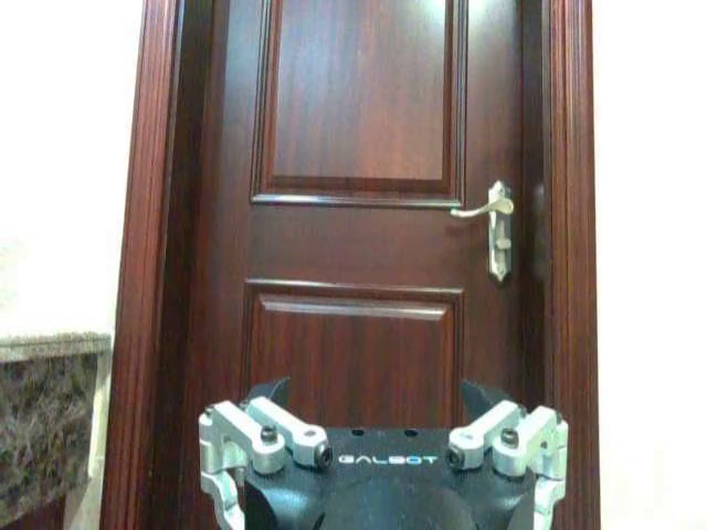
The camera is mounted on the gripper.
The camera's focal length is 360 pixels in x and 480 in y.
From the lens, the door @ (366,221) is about 727 millimeters away.
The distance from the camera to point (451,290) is 702 millimeters.
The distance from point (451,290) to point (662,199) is 363 millimeters.
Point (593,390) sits 555 millimeters from the camera.
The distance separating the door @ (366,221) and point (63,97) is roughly 623 millimeters.
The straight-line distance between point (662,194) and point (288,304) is 678 millimeters.
